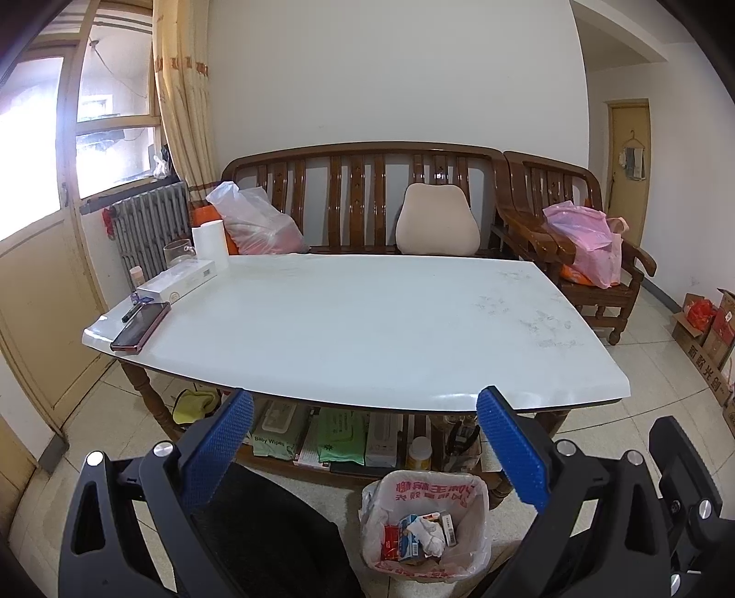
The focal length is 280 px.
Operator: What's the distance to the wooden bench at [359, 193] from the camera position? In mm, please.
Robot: 1462 millimeters
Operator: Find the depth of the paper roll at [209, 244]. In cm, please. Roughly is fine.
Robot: 63 centimeters
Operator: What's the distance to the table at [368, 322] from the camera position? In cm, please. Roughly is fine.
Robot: 44 centimeters
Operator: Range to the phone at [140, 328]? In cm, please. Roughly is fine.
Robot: 42 centimeters
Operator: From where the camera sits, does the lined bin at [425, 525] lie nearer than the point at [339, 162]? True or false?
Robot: true
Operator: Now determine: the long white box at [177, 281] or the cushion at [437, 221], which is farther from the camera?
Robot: the cushion
